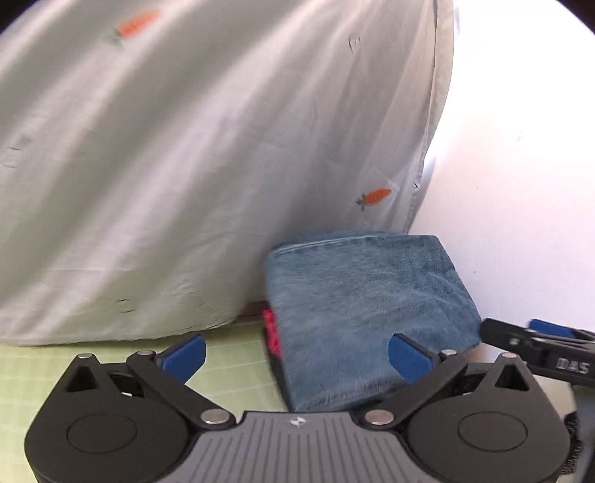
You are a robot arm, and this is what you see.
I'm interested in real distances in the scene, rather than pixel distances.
The distance of the point at [369, 222] from the point at [295, 191] is about 6 in.
The point at [369, 222] is at a depth of 18 in.
In camera coordinates, the point at [111, 325] has a depth of 13 in.
